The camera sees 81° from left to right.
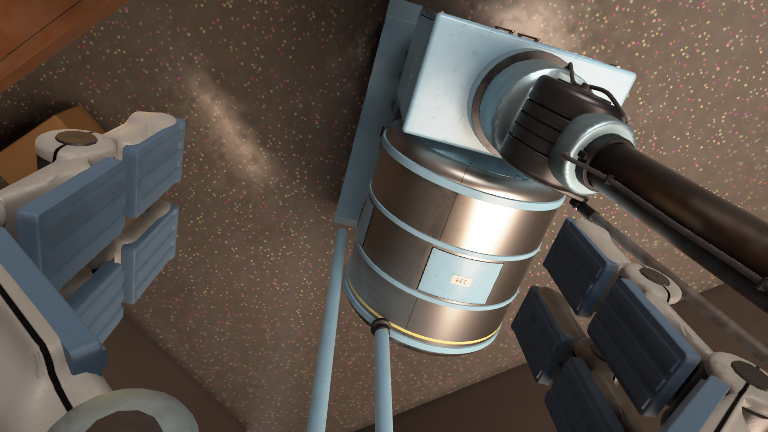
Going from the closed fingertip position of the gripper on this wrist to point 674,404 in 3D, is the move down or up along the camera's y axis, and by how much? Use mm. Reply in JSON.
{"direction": "down", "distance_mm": 35}

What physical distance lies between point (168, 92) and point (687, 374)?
1596 mm

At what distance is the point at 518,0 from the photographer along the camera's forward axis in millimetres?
1333

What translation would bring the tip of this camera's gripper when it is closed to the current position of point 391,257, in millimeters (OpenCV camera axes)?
(22, 84, 835)

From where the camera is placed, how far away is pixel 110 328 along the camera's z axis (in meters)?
0.113

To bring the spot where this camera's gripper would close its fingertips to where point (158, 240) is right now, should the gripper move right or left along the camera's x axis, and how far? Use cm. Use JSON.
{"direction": "left", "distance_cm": 6.0}

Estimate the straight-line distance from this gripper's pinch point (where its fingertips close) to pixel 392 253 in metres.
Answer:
0.835

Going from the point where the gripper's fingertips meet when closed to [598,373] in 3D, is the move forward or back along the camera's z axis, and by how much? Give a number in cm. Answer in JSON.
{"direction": "back", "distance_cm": 2.5}

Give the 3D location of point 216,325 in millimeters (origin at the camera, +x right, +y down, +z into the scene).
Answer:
(-696, 455, 1872)

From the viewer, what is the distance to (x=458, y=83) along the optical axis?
0.846 metres

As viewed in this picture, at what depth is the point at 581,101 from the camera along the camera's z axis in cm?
59.4

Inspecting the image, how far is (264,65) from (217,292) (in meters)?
0.915

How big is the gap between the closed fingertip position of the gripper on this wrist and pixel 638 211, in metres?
0.459

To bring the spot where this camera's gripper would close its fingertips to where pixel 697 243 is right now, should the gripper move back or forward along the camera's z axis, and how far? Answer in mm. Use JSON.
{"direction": "forward", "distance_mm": 280}

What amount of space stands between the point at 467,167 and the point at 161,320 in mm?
1550

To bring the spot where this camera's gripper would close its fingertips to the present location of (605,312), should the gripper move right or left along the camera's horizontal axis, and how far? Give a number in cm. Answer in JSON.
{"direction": "right", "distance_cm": 6.3}

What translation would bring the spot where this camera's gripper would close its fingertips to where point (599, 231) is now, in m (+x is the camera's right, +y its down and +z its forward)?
(0.071, -0.002, -0.010)

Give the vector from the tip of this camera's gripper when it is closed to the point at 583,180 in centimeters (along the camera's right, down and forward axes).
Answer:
(26.4, -5.2, 43.5)

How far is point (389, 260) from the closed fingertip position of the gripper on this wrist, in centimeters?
84.5

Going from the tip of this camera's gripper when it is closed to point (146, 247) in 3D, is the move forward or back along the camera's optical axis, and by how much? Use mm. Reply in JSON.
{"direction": "back", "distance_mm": 26}
